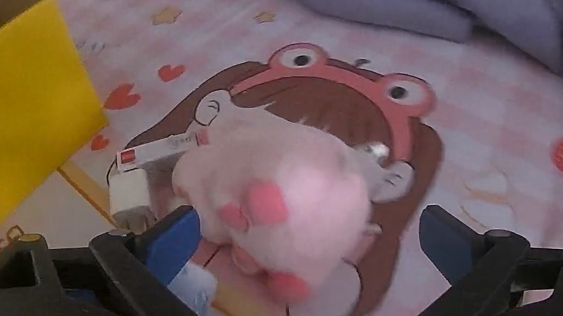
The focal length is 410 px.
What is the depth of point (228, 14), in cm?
40.0
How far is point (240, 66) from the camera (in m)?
0.339
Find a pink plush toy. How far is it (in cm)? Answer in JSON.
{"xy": [273, 188], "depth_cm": 16.4}
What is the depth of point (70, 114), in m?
0.263
